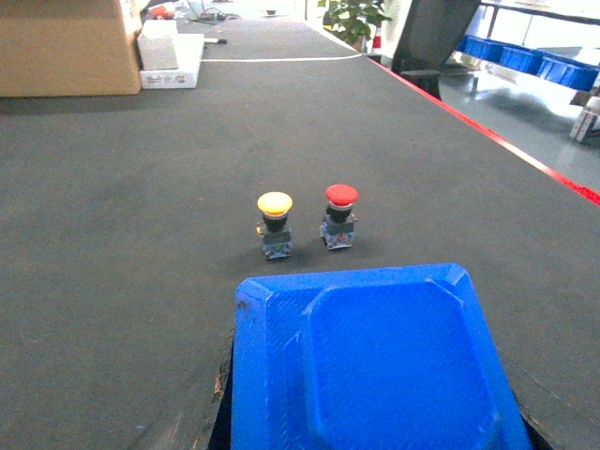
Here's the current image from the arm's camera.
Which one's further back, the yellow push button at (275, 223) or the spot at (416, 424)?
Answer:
yellow push button at (275, 223)
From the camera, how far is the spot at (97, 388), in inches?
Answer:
13
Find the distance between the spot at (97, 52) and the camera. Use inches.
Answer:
35
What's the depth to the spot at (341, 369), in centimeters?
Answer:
6
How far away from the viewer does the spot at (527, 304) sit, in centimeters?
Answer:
42
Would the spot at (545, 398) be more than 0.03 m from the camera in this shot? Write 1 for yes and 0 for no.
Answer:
1
